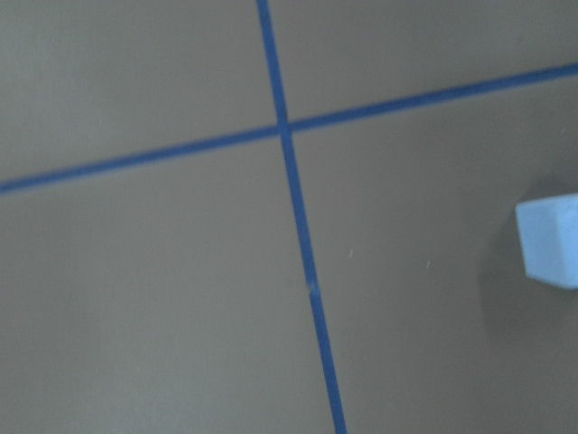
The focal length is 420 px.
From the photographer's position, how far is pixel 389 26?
1.128ft

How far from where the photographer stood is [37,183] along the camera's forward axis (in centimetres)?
36.3

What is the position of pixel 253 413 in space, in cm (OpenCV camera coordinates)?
(-3.1, 16.8, 36.4)

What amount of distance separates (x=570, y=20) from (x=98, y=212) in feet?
1.383

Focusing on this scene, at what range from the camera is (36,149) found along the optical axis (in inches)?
14.22

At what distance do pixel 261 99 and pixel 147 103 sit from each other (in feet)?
0.317

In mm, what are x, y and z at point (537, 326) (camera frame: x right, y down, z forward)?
(208, 90, 350)

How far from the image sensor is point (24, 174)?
36.3cm

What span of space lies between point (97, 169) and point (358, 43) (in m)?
0.244

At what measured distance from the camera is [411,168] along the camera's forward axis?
349 mm

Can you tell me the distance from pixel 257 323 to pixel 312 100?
0.634 feet

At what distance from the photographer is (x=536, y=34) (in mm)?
339

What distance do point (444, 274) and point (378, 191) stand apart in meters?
0.089

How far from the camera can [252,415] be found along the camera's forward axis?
0.364m

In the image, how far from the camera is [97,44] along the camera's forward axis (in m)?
0.355

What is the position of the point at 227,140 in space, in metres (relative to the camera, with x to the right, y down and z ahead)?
(-0.052, -0.066, 0.354)

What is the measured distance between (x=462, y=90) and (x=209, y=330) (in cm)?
29.2

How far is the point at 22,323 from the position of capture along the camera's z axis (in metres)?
0.369
